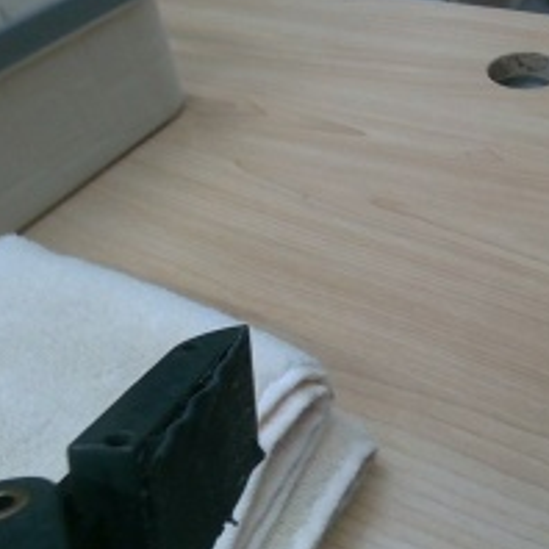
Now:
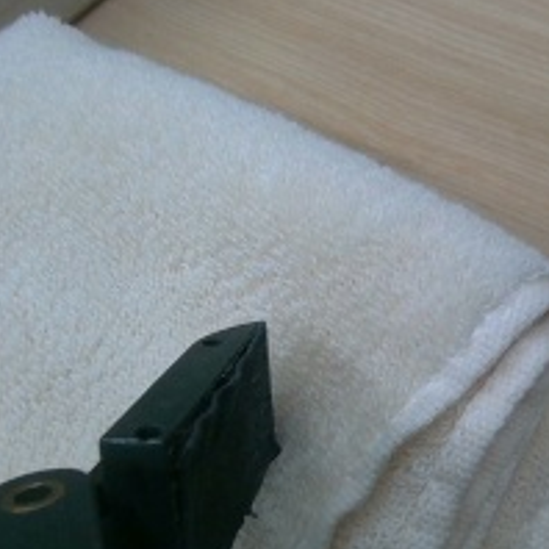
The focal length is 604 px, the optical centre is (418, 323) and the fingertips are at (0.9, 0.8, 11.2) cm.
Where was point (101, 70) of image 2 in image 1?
[56, 268]
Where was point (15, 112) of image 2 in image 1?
[0, 293]
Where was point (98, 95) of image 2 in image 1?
[54, 281]
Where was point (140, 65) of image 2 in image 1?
[80, 264]
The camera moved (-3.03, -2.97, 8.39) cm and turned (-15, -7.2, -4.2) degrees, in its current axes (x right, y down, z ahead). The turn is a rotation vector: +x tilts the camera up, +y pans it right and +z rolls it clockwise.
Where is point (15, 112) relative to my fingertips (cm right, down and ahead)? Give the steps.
Match in image 1: (0, 293)
Lens distortion: small
Corrected for the turn = (0, 293) rotated by (15, 7.2, 4.2) degrees = (94, 109)
Shift in x = 94 - 15 = 79 px
Pixels from centre = 94 - 418 = -324 px
Depth = (focal length * move right - pixels from centre * move ahead) / shift = (604 * (-3.03) - (-324) * 8.39) / 79 = (-1830.12 - (-2718.36)) / 79 = 888.24 / 79 = 11.2 cm
Right of the camera = (x - centre x) * depth / focal length = (15 - 418) * 11.2 / 604 = -7.5 cm
Down from the camera = (y - centre y) * depth / focal length = (112 - 323) * 11.2 / 604 = -3.9 cm
From the fingertips = (right, down, depth) - fingertips = (-7.5, -3.9, 11.2) - (0.9, 0.8, 11.2) = (-8.4, -4.7, 0.0) cm
Between the fingers? no
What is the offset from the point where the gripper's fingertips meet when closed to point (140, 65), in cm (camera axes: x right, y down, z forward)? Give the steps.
Match in image 1: (80, 264)
Lens distortion: small, but the shift is too small to rely on once the turn is undone
Depth by eye: about 12.3 cm
Right of the camera = (x - centre x) * depth / focal length = (140 - 418) * 12.3 / 604 = -5.7 cm
Down from the camera = (y - centre y) * depth / focal length = (65 - 323) * 12.3 / 604 = -5.3 cm
From the fingertips = (right, down, depth) - fingertips = (-5.7, -5.3, 12.3) - (0.9, 0.8, 11.2) = (-6.6, -6.1, 1.1) cm
Between the fingers? no
